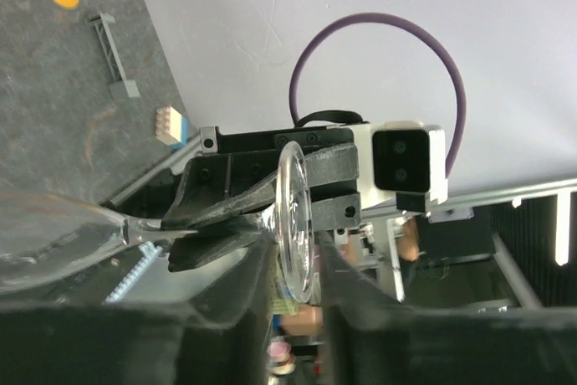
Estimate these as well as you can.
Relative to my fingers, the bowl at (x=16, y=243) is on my left.
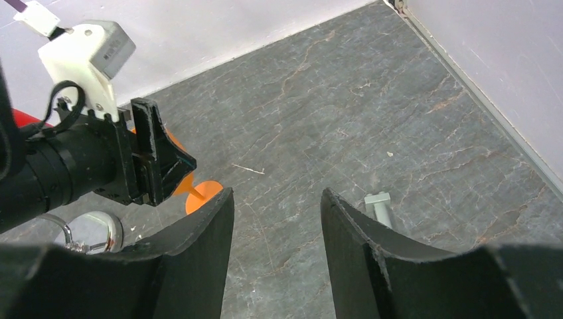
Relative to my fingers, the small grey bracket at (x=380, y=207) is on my right.
